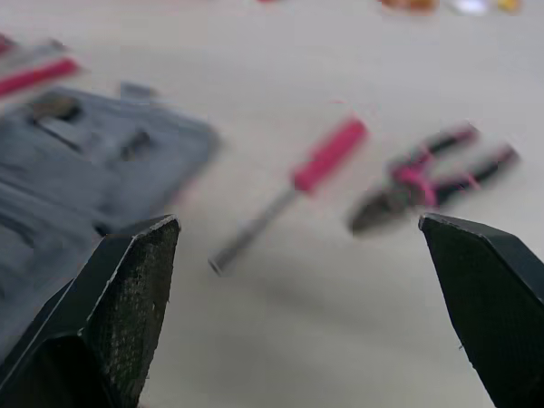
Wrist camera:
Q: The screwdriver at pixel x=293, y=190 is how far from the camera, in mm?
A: 260 millimeters
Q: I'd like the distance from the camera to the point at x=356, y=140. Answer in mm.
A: 290 millimeters
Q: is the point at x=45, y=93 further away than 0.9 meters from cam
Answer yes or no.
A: no
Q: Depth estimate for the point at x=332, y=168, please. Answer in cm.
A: 27.4 centimeters
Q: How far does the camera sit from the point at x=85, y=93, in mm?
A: 353 millimeters
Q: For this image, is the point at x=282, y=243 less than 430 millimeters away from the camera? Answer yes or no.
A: yes
